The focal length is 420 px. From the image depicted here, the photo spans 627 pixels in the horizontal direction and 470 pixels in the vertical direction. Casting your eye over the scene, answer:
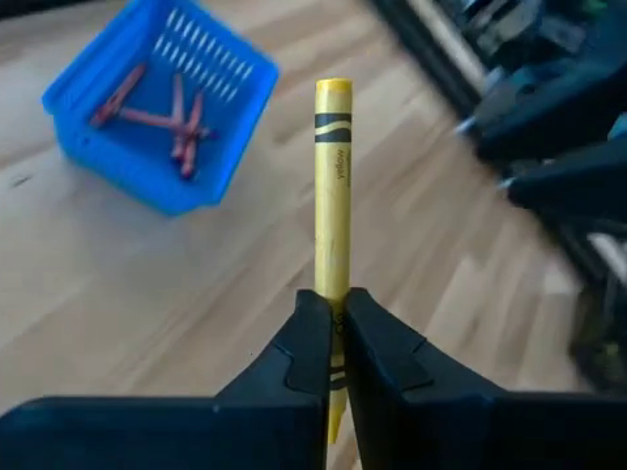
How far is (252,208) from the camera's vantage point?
0.35 meters

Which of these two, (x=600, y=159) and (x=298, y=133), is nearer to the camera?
(x=600, y=159)

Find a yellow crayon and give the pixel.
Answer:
[332,184]

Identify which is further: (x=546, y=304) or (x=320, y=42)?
(x=546, y=304)

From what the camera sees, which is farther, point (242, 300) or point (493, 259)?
point (493, 259)

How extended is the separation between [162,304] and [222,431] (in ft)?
0.86

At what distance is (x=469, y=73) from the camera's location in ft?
2.23

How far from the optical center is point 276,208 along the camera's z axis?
36.6 cm

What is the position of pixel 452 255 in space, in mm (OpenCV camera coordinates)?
(159, 23, 491)

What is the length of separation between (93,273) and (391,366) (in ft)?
0.80

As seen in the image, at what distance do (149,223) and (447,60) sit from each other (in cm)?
54.0

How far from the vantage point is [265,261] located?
13.35 inches

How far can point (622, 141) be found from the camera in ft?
0.47

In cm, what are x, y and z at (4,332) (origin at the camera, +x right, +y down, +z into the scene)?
(-16.9, 5.3, 22.2)

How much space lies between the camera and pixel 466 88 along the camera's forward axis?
65.2 cm

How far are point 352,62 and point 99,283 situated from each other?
0.40 meters

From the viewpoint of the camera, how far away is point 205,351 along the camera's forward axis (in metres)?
0.28

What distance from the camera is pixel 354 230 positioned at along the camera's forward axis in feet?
1.35
